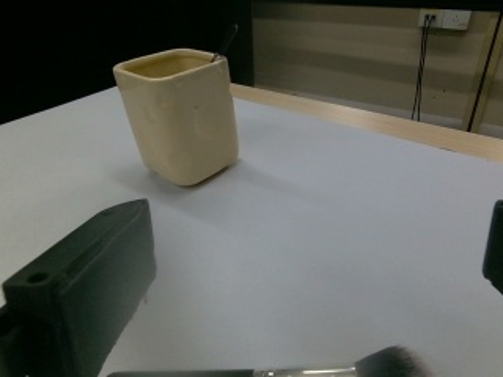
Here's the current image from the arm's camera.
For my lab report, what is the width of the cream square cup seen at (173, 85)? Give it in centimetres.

About 9.8 centimetres.

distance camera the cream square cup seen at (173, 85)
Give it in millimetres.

270 millimetres or so.

